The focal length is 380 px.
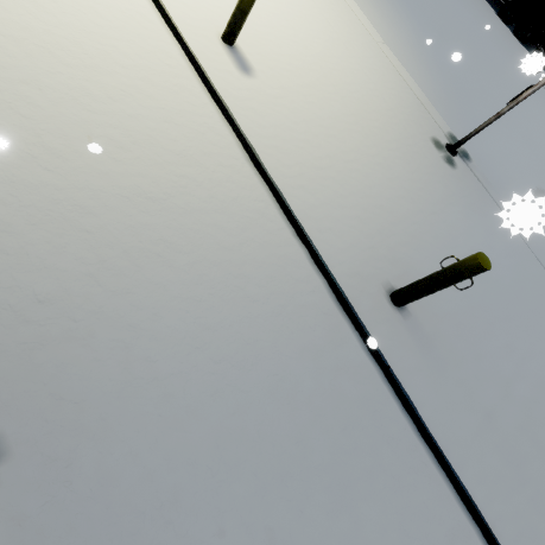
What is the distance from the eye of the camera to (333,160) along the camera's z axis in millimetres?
5425

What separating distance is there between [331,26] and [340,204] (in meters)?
4.49

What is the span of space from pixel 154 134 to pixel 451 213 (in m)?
4.99

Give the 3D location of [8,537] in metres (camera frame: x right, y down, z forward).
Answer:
(-1.61, 1.60, 2.27)

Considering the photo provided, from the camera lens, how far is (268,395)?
141 inches

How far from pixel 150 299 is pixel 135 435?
3.58 feet

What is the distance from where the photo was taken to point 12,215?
2.97m

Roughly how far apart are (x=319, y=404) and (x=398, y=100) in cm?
615

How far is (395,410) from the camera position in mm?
4336

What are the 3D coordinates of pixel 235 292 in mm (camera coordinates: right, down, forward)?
(-386, 195, 3840)

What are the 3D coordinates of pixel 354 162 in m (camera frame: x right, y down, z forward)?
(1.19, -1.65, 5.68)

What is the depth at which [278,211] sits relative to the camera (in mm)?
4634

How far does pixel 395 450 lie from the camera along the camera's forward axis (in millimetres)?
4132

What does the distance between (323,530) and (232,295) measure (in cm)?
216

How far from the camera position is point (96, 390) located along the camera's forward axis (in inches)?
112

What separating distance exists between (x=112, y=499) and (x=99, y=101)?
3714mm

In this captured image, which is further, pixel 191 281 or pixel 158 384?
pixel 191 281

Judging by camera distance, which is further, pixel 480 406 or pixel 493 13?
pixel 493 13

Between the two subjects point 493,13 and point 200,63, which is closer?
point 200,63

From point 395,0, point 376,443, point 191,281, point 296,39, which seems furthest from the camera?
point 395,0

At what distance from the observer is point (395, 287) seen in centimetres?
497

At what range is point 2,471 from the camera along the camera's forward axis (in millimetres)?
2367

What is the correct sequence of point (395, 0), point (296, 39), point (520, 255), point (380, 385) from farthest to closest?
1. point (395, 0)
2. point (520, 255)
3. point (296, 39)
4. point (380, 385)
